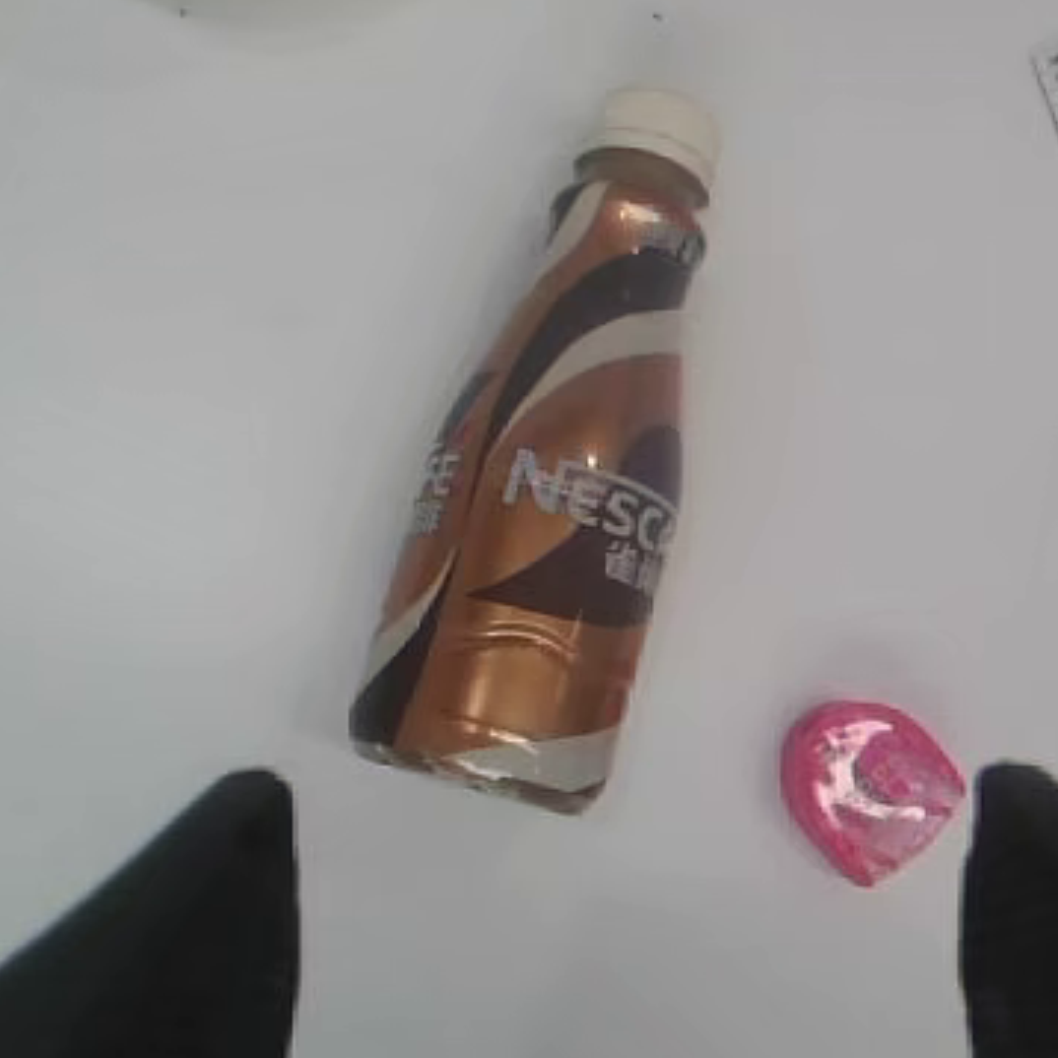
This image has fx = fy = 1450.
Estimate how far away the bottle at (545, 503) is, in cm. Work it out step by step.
Physical size ≈ 16.1 cm
Edge pixels: (467, 785), (660, 93)
Size in pixels = √((660 - 467)² + (785 - 93)²) = 718 px
Depth = focal length × physical size / size in pixels = 1450 × 16.1 / 718 = 32.5 cm
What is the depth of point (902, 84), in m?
0.386
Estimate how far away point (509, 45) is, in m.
0.370
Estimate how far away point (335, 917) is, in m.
0.336
